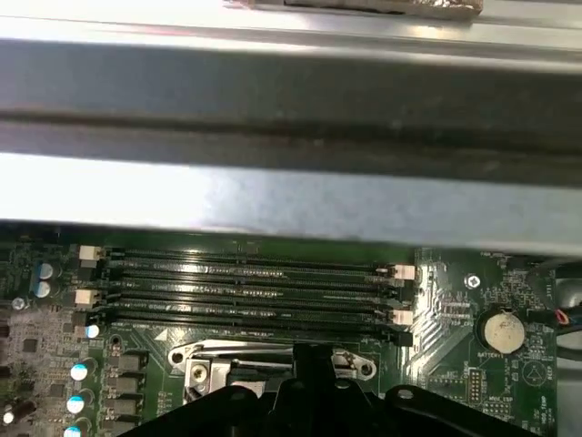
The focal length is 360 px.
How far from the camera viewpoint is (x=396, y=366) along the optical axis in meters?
0.18

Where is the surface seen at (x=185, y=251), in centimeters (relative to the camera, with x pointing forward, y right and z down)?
(18.2, -5.2, 1.5)

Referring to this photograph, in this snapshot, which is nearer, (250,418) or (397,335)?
(250,418)

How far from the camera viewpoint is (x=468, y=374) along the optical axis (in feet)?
0.59

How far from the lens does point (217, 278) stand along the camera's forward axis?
0.18 metres

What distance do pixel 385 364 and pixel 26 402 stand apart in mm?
177

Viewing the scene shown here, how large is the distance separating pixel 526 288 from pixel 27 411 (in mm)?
255

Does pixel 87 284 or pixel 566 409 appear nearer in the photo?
pixel 87 284

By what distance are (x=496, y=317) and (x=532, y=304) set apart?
2.4 centimetres

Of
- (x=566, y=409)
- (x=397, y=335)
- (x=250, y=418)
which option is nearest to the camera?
(x=250, y=418)

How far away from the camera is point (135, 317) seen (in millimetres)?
180

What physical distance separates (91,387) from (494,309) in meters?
0.20

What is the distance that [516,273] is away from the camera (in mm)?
183

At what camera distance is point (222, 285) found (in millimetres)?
181

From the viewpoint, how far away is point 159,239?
0.593ft

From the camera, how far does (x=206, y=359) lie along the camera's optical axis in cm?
17.5

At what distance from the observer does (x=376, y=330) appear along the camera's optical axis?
0.18 meters

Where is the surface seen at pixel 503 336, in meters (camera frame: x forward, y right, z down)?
(0.175, 0.105, 0.056)

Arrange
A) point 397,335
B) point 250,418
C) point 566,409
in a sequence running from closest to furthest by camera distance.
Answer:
1. point 250,418
2. point 397,335
3. point 566,409

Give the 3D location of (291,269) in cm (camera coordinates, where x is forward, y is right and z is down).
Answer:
(18.2, 0.1, 2.4)

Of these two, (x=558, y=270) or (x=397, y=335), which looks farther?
(x=558, y=270)

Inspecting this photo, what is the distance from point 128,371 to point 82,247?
65mm
